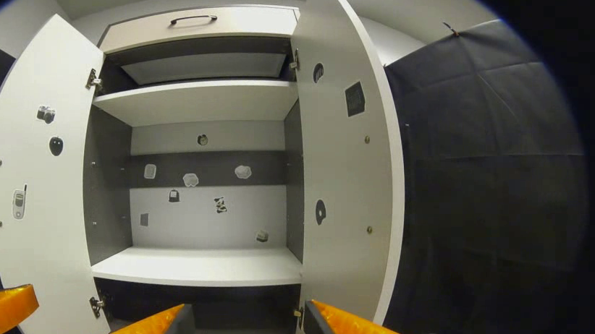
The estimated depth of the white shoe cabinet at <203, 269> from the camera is 40.4 cm.
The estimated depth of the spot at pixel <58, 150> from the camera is 24.5 cm.
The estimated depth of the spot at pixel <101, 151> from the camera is 41.9 cm.
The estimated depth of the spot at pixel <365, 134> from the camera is 23.2 cm.
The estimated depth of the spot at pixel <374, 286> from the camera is 18.6 cm.
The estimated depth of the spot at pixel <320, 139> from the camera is 35.5 cm.
